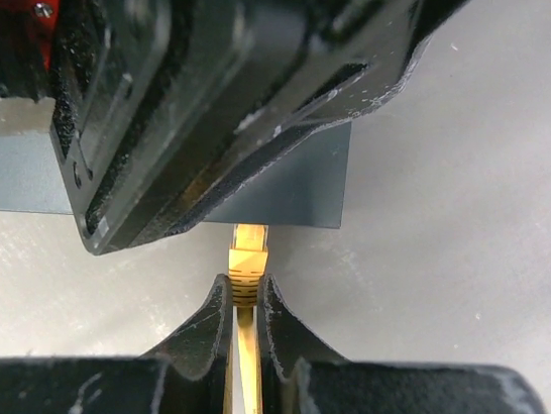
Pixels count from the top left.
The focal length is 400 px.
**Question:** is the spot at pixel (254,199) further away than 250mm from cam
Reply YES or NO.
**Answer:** NO

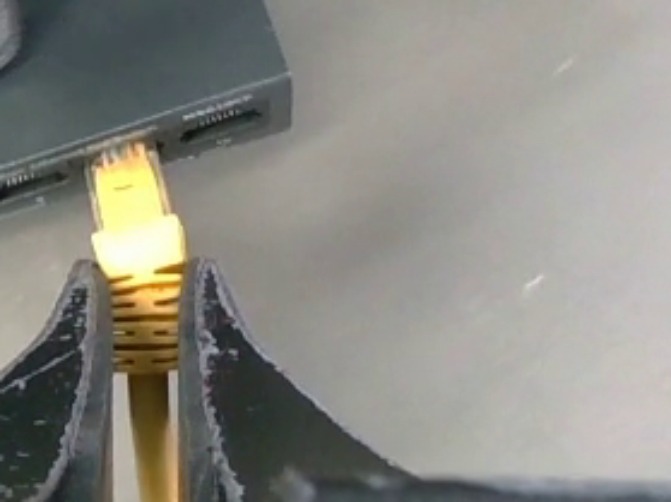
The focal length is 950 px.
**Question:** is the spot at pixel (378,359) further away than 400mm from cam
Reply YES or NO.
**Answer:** NO

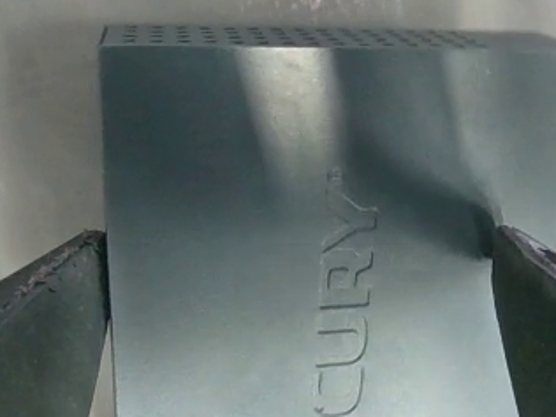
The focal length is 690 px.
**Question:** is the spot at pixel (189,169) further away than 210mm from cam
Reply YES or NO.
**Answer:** NO

